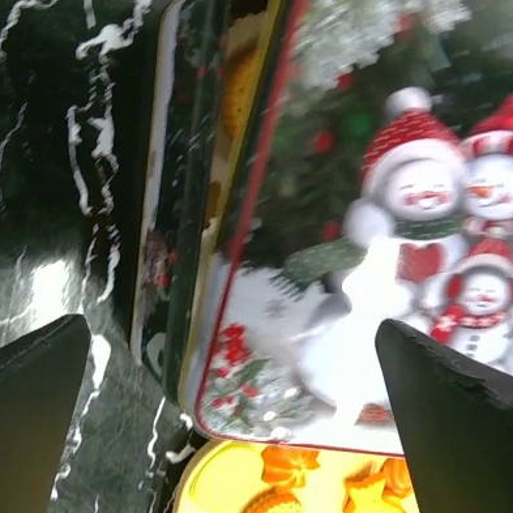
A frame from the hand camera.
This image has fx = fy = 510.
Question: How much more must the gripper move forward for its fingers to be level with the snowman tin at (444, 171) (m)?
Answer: ~0.042 metres.

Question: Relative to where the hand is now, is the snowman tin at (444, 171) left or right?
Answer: Right.

